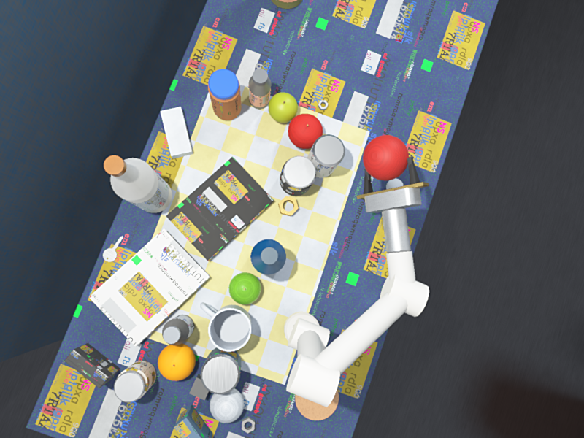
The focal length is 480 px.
Operator: Out of the bottle at pixel (268, 256) and the point at (189, 143), which is closer in?
Robot: The bottle at pixel (268, 256)
Operator: Check whether the distance from the camera to the book at pixel (220, 209) is below 200 cm. Reply YES or NO.
Robot: YES
Operator: Please estimate how far the mug at pixel (228, 326) lies from the bottle at pixel (268, 256). I need it in cm. No need to be exact.
Robot: 25 cm
Operator: How much more depth does the point at (117, 36) have than the mug at pixel (228, 326), in cm? No need to be exact.
Robot: 23 cm
Operator: Which one's further back, the point at (151, 112) or the point at (244, 420)?
Robot: The point at (151, 112)
Operator: How far from the camera would you say the point at (258, 355) is, in cm? No need to be exact.
Robot: 101 cm
Operator: is the camera less than 50 cm away from the point at (161, 217)
Reply YES or NO.
Robot: NO
